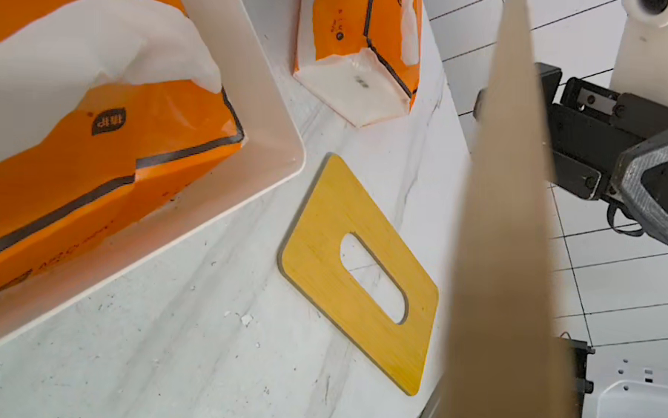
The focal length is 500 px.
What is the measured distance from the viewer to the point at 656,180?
0.231 metres

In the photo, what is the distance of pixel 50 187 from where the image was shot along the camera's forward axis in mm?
212

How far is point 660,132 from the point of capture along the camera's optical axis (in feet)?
0.771

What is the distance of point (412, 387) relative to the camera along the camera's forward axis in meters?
0.498

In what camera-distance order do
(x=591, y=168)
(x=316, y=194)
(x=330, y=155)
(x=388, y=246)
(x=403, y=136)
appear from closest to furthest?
(x=591, y=168), (x=316, y=194), (x=330, y=155), (x=388, y=246), (x=403, y=136)

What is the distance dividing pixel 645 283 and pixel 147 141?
2.498 feet

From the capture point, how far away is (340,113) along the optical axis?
0.492m

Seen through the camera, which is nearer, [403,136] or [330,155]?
[330,155]

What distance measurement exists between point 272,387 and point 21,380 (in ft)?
0.478

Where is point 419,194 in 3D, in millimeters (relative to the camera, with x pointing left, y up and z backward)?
(-103, 15, -590)

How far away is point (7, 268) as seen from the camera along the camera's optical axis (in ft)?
0.679

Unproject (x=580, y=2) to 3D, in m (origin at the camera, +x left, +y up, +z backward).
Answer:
(-0.339, 0.273, -0.638)

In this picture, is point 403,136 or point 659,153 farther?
point 403,136

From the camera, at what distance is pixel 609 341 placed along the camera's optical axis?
2.605 feet

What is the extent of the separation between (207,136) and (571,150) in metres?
0.202

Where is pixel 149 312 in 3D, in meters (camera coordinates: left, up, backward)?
(0.097, -0.055, -0.325)

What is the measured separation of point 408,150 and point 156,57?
1.256 feet

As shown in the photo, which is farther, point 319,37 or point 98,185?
point 319,37

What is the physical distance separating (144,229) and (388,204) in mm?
307

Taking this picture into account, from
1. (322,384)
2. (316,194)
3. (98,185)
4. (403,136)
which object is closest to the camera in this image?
(98,185)

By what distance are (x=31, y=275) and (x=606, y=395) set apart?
1.594 ft

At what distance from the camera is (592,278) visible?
770 millimetres

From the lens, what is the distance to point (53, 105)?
0.682ft
